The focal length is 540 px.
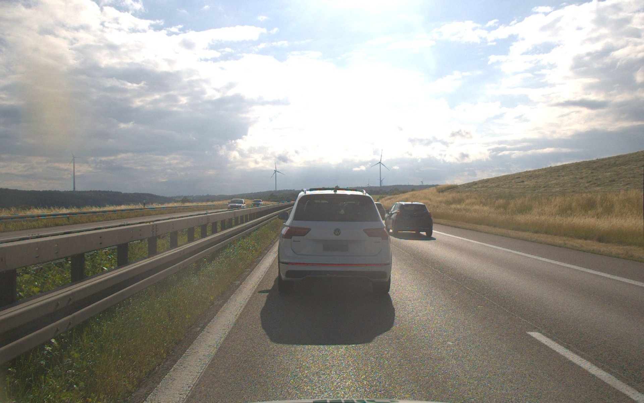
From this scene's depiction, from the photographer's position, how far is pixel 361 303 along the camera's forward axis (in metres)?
7.91

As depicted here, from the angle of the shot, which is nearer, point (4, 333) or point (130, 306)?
point (4, 333)

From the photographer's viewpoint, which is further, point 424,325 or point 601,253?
point 601,253

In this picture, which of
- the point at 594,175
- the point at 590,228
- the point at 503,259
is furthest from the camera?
the point at 594,175

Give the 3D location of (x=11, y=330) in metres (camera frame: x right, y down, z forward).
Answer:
(-2.04, 0.81, 3.50)

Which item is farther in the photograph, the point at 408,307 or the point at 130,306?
the point at 408,307

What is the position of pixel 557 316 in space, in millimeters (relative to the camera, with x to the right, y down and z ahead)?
(3061, 1499, 7201)

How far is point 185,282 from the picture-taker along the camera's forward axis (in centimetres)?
807

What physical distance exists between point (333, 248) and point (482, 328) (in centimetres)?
242

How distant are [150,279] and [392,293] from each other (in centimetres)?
375

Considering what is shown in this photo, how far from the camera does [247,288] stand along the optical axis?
30.2ft

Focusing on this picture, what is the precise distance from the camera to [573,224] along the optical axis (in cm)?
2678

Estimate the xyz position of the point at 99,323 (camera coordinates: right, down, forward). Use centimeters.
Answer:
(-212, 111, 503)

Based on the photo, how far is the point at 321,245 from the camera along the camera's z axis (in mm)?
7691

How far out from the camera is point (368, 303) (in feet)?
26.2

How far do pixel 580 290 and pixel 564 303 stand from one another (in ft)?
5.16

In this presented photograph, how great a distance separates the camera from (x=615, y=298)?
881 cm

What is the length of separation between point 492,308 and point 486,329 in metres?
1.46

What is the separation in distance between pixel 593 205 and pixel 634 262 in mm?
29283

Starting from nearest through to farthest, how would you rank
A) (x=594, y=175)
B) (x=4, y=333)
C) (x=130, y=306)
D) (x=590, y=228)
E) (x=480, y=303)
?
(x=4, y=333), (x=130, y=306), (x=480, y=303), (x=590, y=228), (x=594, y=175)

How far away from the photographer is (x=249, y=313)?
7430 mm

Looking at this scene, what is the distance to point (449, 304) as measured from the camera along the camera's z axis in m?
7.95

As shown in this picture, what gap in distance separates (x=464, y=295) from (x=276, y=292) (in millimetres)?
3043
